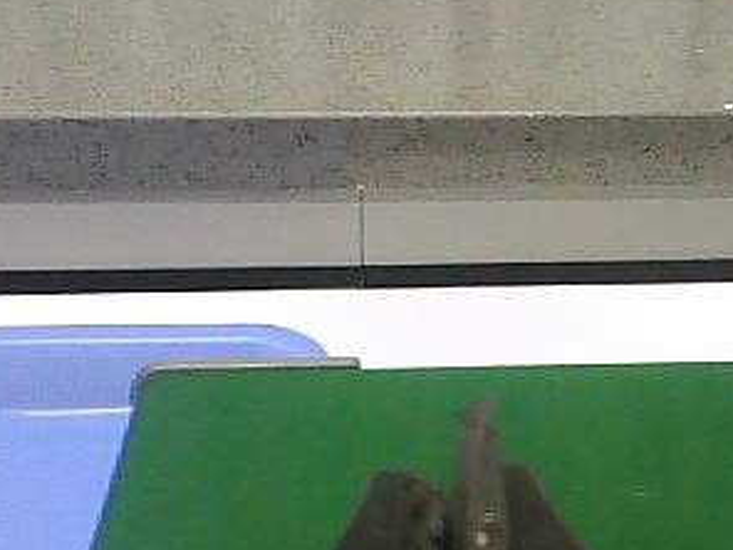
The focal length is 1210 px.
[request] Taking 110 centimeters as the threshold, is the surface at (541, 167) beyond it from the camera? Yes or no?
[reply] no
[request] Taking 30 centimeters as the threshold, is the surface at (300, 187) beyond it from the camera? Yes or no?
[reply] yes
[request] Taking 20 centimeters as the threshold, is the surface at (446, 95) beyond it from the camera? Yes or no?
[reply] yes
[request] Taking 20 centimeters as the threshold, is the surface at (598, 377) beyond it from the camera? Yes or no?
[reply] yes
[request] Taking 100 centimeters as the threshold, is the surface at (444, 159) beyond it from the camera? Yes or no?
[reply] no
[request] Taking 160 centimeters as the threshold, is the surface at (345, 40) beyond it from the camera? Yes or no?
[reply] no
